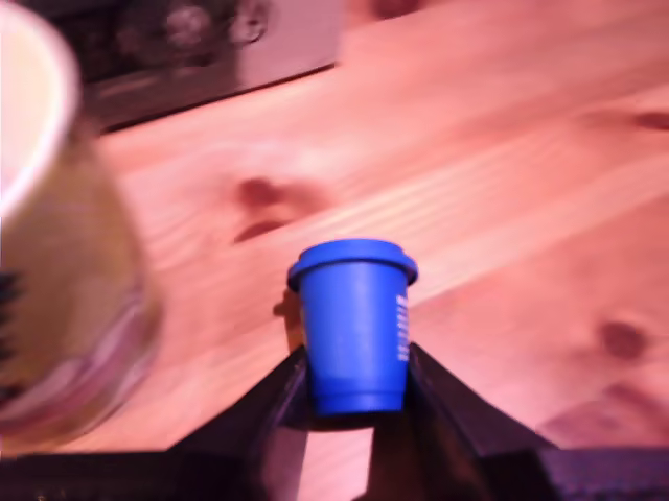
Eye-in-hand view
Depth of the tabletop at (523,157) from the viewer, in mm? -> About 183mm.
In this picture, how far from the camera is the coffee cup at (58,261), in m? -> About 0.083m.
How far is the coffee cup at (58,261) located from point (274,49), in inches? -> About 5.4in.
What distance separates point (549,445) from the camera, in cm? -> About 8.0cm.
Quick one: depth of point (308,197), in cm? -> About 17.2cm.
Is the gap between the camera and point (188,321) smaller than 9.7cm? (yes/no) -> No.
